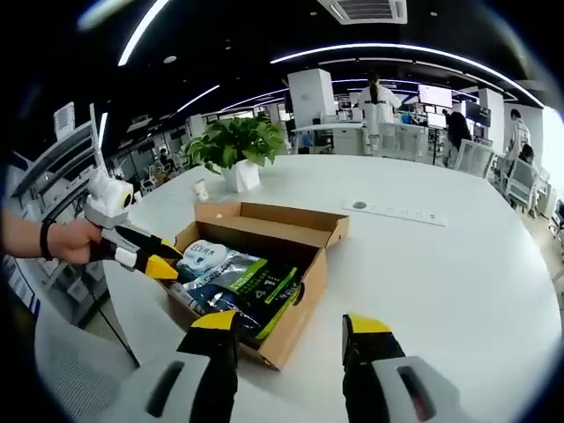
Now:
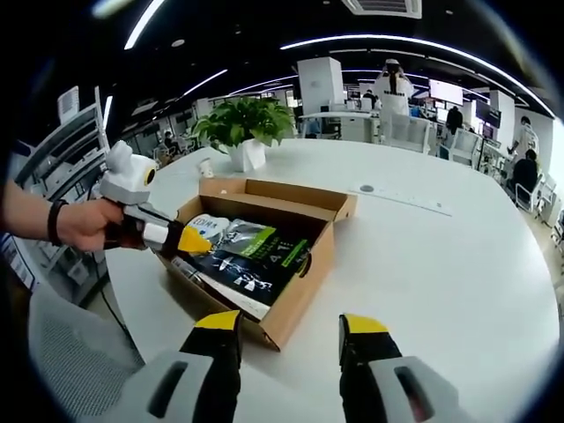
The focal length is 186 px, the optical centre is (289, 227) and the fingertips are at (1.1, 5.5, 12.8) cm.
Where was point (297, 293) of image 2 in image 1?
[292, 321]
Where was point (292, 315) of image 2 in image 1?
[288, 341]
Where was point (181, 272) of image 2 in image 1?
[181, 298]
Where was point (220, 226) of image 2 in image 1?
[217, 254]
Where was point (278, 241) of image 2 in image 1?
[266, 274]
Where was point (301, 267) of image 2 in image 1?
[294, 296]
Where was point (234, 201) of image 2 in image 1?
[229, 228]
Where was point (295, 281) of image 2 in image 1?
[290, 309]
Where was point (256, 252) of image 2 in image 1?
[244, 286]
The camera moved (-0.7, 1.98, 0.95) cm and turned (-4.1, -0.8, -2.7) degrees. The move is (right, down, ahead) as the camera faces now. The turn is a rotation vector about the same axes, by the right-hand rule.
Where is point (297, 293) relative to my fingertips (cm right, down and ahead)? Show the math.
In image 1: (292, 321)
Lens distortion: too large to triangulate
Estimated depth ≈ 18.0 cm
Right of the camera ≈ 0.8 cm
Down from the camera ≈ 6.7 cm
Offset = (right, down, depth) - fingertips = (0.8, 6.7, 18.0) - (1.1, 5.5, 12.8) = (-0.3, 1.2, 5.2) cm
Between the fingers? no
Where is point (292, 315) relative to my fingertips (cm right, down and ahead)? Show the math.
In image 1: (288, 341)
Lens distortion: too large to triangulate
Estimated depth ≈ 18.4 cm
Right of the camera ≈ 0.2 cm
Down from the camera ≈ 9.5 cm
Offset = (right, down, depth) - fingertips = (0.2, 9.5, 18.4) - (1.1, 5.5, 12.8) = (-0.9, 4.0, 5.6) cm
Between the fingers? no
